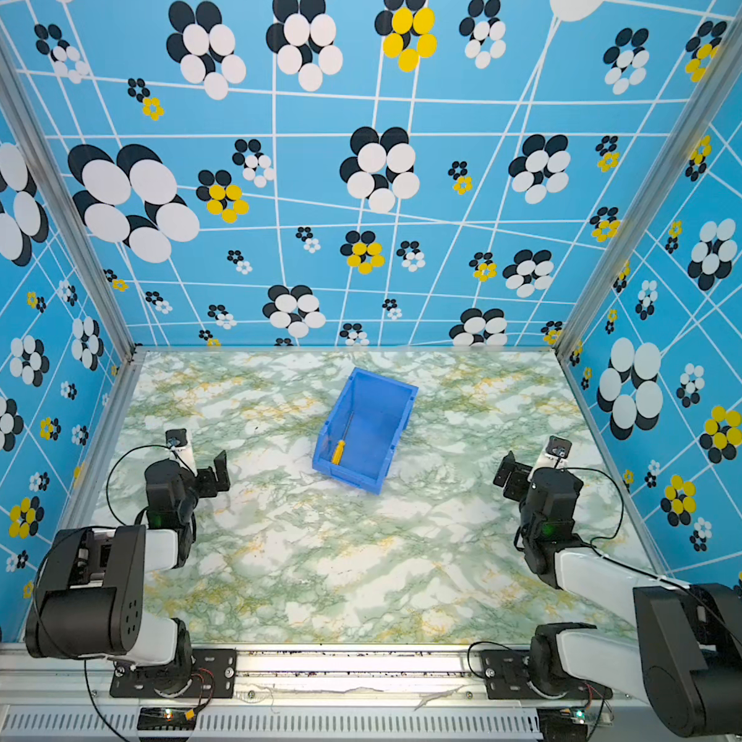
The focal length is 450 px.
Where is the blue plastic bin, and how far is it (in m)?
(370, 413), 1.084 m
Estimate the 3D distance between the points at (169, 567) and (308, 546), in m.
0.309
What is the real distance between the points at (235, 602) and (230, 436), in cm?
36.4
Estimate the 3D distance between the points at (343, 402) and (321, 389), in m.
0.173
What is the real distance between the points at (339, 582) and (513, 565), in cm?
33.2
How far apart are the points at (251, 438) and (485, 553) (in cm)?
54.6
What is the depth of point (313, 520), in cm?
92.6
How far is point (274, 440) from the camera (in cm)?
104.7
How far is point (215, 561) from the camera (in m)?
0.875
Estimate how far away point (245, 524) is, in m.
0.919
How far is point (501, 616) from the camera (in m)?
0.807
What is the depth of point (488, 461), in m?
1.013
